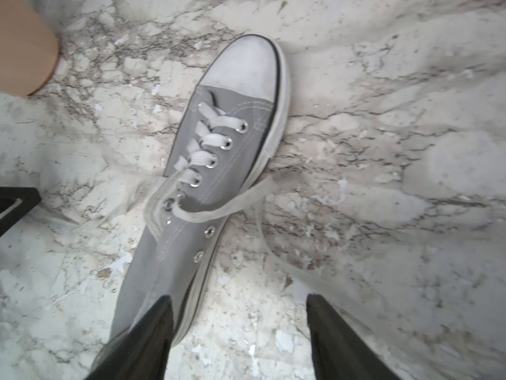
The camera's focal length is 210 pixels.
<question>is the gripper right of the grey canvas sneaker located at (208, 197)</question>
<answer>Yes</answer>
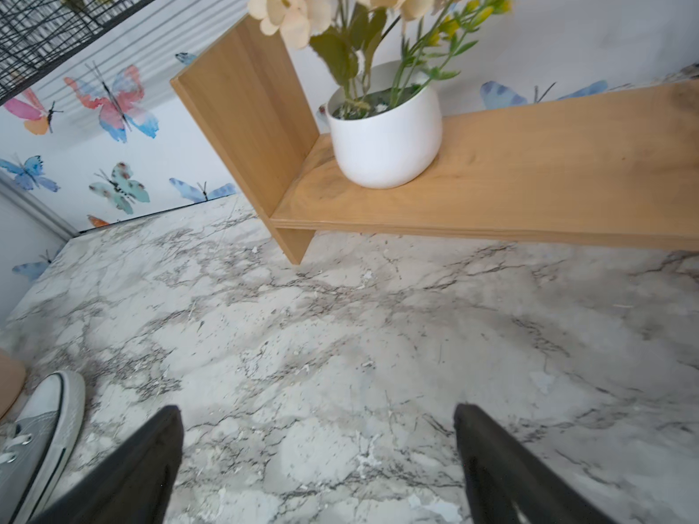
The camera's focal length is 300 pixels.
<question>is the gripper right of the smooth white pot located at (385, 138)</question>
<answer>No</answer>
